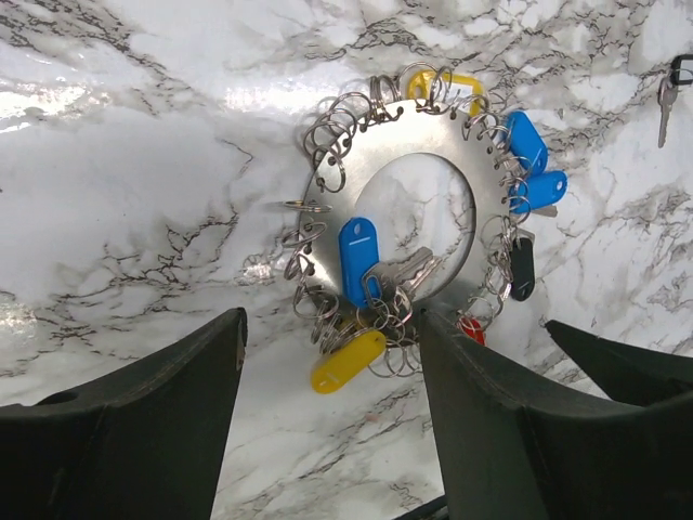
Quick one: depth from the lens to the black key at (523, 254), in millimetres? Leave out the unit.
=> 286
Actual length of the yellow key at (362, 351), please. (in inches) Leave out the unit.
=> 1.9
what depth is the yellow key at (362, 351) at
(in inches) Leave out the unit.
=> 9.1
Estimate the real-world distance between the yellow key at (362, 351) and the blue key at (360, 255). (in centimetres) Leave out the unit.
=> 5.3
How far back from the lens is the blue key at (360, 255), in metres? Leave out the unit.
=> 0.222
